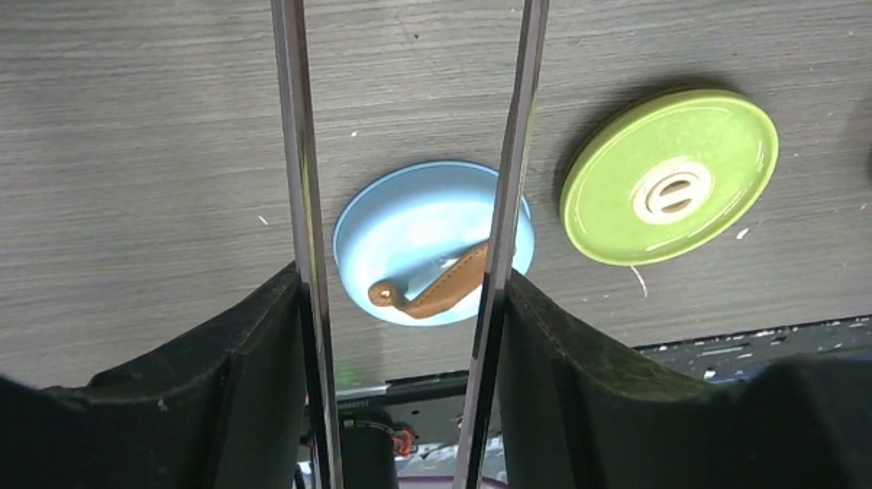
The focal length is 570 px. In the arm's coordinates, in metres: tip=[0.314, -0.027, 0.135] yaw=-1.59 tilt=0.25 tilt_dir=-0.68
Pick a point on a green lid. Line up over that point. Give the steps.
Green lid: pixel (667, 175)
Going straight down, the gripper lands at: (359, 67)
Offset right in the picture ≈ 0.158 m
Offset up in the picture ≈ -0.068 m
Picture right, in the arm's axes = (cos(yaw), sin(yaw)) = (cos(-1.59), sin(-1.59)) = (-0.019, -1.000)
Picture up, in the arm's axes = (-sin(yaw), cos(yaw)) = (1.000, -0.019)
Move = offset right × picture right + offset up × picture up = 0.158 × (-0.019, -1.000) + (-0.068) × (1.000, -0.019) = (-0.071, -0.157) m
New position = tip + move = (0.314, -0.027) + (-0.071, -0.157) = (0.243, -0.184) m
Distance to move = √((-0.071)² + (-0.157)²) = 0.172 m
Lined up already (within 0.02 m)? 0.172 ≥ 0.02, so no
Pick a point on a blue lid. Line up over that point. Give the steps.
Blue lid: pixel (423, 214)
Going straight down, the gripper lands at: (359, 67)
Offset right in the picture ≈ 0.026 m
Offset up in the picture ≈ -0.070 m
Picture right, in the arm's axes = (cos(yaw), sin(yaw)) = (cos(-1.59), sin(-1.59)) = (-0.019, -1.000)
Picture up, in the arm's axes = (-sin(yaw), cos(yaw)) = (1.000, -0.019)
Move = offset right × picture right + offset up × picture up = 0.026 × (-0.019, -1.000) + (-0.070) × (1.000, -0.019) = (-0.070, -0.025) m
New position = tip + move = (0.314, -0.027) + (-0.070, -0.025) = (0.244, -0.052) m
Distance to move = √((-0.070)² + (-0.025)²) = 0.074 m
Lined up already (within 0.02 m)? 0.074 ≥ 0.02, so no
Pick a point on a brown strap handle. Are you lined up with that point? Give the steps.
Brown strap handle: pixel (458, 282)
Going straight down, the gripper lands at: (359, 67)
Offset right in the picture ≈ 0.044 m
Offset up in the picture ≈ -0.109 m
Picture right, in the arm's axes = (cos(yaw), sin(yaw)) = (cos(-1.59), sin(-1.59)) = (-0.019, -1.000)
Picture up, in the arm's axes = (-sin(yaw), cos(yaw)) = (1.000, -0.019)
Move = offset right × picture right + offset up × picture up = 0.044 × (-0.019, -1.000) + (-0.109) × (1.000, -0.019) = (-0.110, -0.042) m
New position = tip + move = (0.314, -0.027) + (-0.110, -0.042) = (0.204, -0.069) m
Distance to move = √((-0.110)² + (-0.042)²) = 0.118 m
Lined up (within 0.02 m)? 0.118 ≥ 0.02, so no
